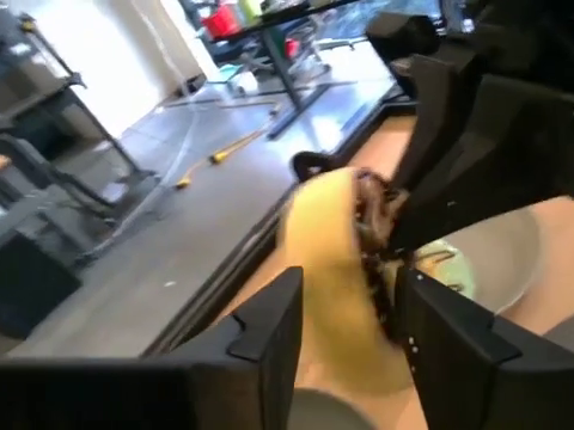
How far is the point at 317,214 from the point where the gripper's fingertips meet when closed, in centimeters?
2.9

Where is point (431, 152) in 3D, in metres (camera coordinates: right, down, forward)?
(0.059, -0.026, 0.154)

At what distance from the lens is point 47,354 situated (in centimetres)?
215.9

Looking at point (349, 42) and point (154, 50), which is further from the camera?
point (154, 50)

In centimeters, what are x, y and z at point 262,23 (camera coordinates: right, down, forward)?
(-14.9, -119.2, 242.9)

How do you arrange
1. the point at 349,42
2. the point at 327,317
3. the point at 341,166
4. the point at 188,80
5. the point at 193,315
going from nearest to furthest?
the point at 327,317 < the point at 193,315 < the point at 341,166 < the point at 349,42 < the point at 188,80

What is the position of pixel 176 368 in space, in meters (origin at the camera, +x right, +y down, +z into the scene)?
(-0.010, 0.014, 0.035)

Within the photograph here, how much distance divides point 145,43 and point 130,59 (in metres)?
0.294

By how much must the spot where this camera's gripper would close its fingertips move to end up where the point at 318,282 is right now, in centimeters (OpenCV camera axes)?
(-0.8, 0.1, 1.6)

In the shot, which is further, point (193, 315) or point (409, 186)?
point (193, 315)

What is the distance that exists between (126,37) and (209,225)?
11.052 feet

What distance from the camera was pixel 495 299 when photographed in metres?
0.299

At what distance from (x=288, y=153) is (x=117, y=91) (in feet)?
9.375

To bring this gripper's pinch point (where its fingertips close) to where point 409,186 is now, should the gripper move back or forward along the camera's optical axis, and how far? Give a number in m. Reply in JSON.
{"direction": "forward", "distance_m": 0.047}

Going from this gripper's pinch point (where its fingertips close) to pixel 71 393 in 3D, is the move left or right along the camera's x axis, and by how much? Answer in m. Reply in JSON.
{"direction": "left", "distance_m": 0.038}

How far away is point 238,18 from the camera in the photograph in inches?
102.13

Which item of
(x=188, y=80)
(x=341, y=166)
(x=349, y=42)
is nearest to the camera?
(x=341, y=166)

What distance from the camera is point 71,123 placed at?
13.439 feet

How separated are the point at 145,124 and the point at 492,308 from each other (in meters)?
5.354

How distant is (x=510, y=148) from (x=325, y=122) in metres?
2.887

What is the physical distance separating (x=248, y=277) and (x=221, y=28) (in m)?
2.648

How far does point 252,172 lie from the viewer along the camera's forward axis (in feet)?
9.187

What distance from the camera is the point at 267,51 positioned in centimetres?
313.1

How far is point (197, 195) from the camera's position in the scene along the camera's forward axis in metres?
2.913

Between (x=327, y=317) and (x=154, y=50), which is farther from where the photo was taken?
(x=154, y=50)

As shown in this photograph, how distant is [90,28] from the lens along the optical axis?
436.4cm

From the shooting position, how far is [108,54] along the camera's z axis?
452.6 centimetres
